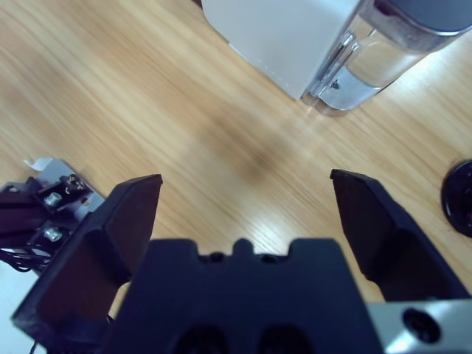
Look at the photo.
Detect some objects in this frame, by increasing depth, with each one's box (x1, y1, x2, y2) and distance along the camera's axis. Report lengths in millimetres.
- white coffee machine: [202, 0, 472, 110], 205 mm
- black round object: [441, 160, 472, 237], 294 mm

